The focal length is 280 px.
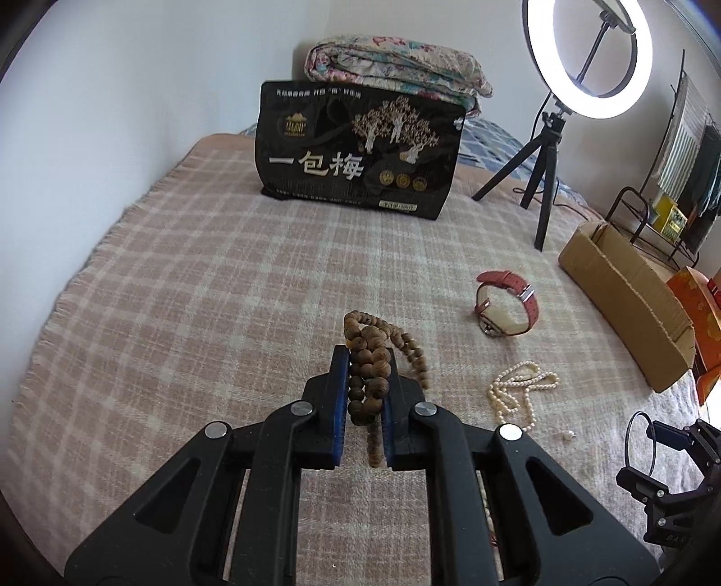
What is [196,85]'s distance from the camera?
0.346 metres

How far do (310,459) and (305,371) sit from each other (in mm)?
127

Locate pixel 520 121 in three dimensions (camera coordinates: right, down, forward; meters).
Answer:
(0.989, -1.008, 1.298)

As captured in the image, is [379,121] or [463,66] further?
[463,66]

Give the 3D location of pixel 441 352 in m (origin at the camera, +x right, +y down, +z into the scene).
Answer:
(0.063, 0.054, 0.209)

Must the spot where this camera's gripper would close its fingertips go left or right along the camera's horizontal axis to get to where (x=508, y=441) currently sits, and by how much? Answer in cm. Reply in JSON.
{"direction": "right", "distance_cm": 3.8}

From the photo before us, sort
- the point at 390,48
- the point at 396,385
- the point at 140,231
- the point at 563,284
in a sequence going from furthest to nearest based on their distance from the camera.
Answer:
1. the point at 390,48
2. the point at 563,284
3. the point at 140,231
4. the point at 396,385

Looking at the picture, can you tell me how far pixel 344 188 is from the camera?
32.2cm

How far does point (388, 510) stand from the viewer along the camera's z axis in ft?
0.412

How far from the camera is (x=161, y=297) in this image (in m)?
0.202

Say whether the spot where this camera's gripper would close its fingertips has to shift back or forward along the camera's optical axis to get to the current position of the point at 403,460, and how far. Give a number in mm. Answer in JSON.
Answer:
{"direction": "back", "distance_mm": 69}

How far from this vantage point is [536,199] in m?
0.474

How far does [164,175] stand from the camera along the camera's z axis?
1.156 ft

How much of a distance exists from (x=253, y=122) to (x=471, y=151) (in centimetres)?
62.5

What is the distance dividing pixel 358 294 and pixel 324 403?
0.164m

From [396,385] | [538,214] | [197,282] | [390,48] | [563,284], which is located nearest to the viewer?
[396,385]

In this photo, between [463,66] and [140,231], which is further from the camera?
[463,66]

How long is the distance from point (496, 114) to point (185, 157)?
165.1cm

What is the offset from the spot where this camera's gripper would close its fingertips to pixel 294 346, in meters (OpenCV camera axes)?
(-0.049, 0.011, 0.065)

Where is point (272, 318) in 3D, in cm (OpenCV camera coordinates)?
(-7.0, 2.7, 21.0)

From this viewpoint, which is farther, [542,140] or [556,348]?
[542,140]

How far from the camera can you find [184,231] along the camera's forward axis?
10.42 inches

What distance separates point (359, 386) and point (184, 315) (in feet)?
0.562

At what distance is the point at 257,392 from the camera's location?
16.7 centimetres

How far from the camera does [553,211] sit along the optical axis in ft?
1.493

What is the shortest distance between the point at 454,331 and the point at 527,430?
106mm

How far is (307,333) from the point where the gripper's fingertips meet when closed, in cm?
8.5
